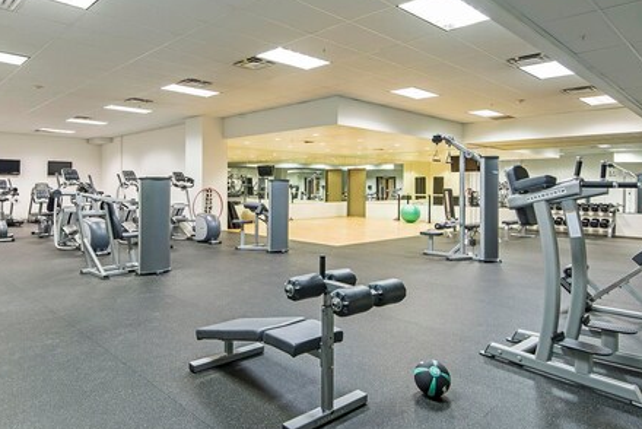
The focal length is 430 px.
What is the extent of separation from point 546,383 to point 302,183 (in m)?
18.2

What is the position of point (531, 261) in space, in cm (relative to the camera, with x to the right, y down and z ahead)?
(325, 72, 735)

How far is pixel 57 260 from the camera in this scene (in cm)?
624

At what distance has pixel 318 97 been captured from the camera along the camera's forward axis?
8.50 m

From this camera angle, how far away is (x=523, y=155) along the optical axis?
14298mm

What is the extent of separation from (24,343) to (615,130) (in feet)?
36.7

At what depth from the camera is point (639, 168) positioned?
12.8 metres

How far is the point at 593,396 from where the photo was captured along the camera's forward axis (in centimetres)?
261

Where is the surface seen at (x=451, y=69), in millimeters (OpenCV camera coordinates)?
(1892, -2173, 6669)

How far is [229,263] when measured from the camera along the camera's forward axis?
6.40 meters

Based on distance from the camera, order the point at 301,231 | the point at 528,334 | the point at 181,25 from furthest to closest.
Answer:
the point at 301,231
the point at 181,25
the point at 528,334

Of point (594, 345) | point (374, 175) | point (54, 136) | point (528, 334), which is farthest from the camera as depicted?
point (374, 175)

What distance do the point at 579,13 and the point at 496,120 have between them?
816 centimetres

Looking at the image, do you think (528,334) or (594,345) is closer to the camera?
(594,345)

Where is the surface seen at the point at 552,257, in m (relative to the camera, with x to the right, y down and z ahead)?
(1.36, 0.25, 2.83)

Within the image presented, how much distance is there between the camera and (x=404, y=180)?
18.5 m

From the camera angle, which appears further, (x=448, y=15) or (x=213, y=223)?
(x=213, y=223)

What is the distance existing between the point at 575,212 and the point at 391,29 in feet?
10.1

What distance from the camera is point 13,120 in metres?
10.5

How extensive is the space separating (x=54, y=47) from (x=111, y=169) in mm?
10450

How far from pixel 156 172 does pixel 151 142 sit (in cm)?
99

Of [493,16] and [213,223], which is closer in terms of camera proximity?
[493,16]

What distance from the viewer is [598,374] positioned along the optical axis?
2.92 m
